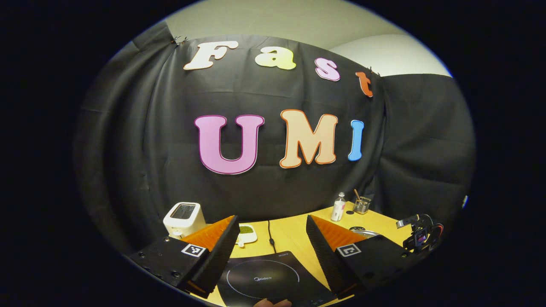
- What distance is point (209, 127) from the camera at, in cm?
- Depth: 52.1 cm.
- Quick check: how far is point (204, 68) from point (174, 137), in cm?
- I'd say 40.6 cm.
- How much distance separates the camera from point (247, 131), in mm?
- Around 556 mm.
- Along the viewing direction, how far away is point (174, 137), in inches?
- It's roughly 19.3 in from the lens.
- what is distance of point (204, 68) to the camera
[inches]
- Around 18.7 in.
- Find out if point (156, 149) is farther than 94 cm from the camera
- No.
